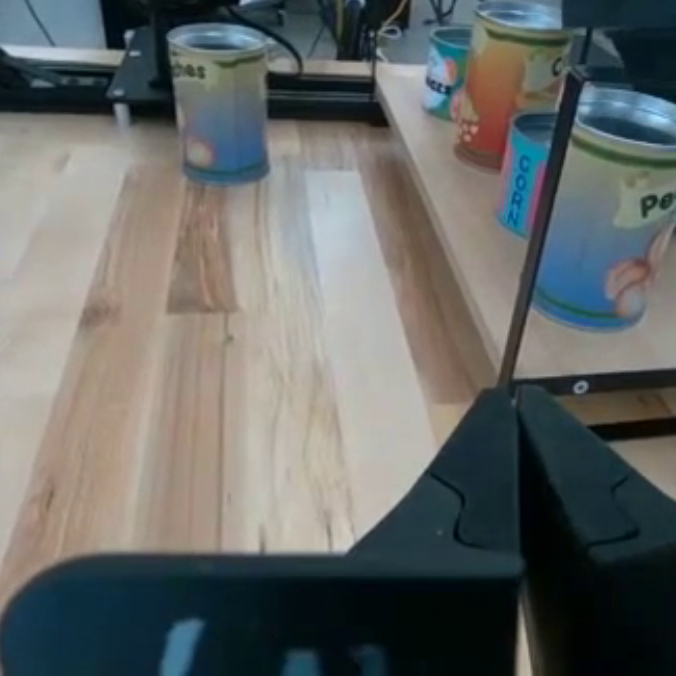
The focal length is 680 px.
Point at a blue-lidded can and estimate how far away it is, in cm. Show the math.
Location: (450, 40)
Edge pixels: (439, 116), (452, 25)
Apparent span = √((452 − 439)² + (116 − 25)²) = 92 px
Real span ≈ 7.3 cm
Distance = focal length × real span / apparent span = 680 × 7.3 / 92 = 54.0 cm
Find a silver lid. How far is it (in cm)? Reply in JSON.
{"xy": [633, 117], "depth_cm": 30.7}
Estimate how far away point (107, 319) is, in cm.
37.0
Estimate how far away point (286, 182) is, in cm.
52.6
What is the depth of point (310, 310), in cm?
39.6
